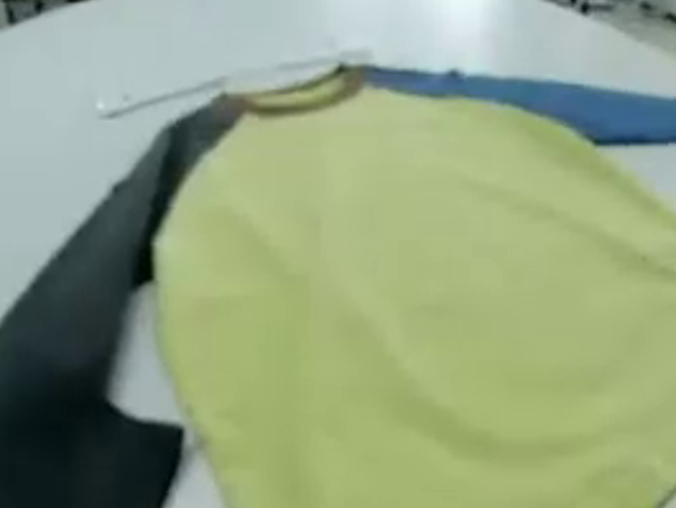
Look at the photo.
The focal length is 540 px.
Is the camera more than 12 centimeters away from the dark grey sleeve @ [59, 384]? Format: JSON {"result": true}
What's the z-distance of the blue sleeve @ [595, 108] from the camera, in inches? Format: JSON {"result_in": 18.4}
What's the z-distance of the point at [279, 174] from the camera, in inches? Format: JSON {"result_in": 14.3}
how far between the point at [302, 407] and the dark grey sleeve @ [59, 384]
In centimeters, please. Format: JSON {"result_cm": 11.4}
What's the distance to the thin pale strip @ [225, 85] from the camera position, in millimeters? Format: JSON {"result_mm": 493}
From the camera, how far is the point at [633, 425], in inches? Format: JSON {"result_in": 8.5}
